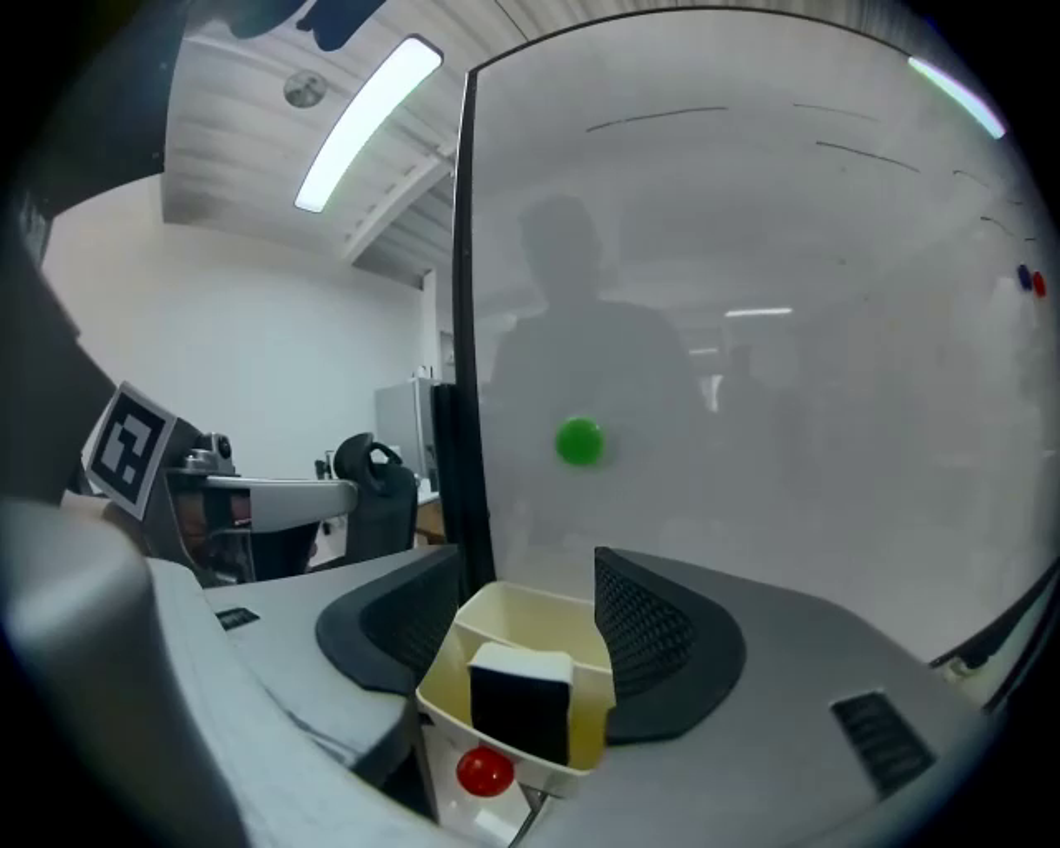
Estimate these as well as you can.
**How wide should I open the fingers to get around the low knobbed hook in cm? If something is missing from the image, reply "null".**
null

**Jaw opening for the green magnet in cm? If something is missing from the image, reply "null".**
3.0

